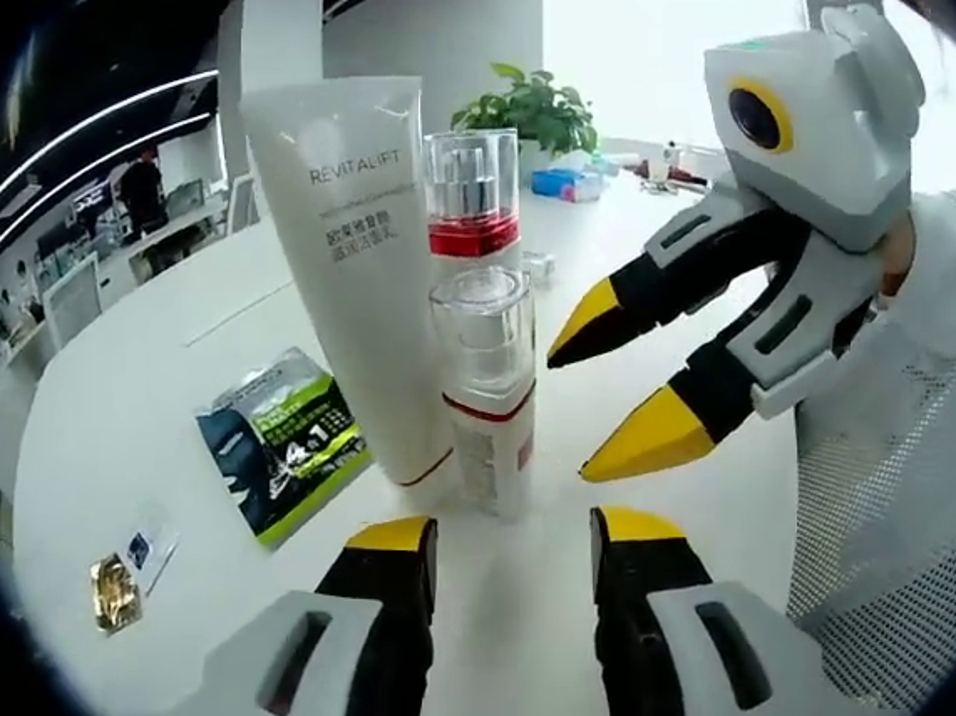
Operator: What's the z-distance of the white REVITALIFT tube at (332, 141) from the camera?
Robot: Depth: 7.3cm.
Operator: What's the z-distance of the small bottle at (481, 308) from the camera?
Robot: Depth: 10.1cm.
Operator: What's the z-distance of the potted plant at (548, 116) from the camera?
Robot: Depth: 75.4cm.
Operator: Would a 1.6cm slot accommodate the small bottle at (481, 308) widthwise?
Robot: No
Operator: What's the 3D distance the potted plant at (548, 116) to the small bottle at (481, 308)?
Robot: That's roughly 87.9cm.
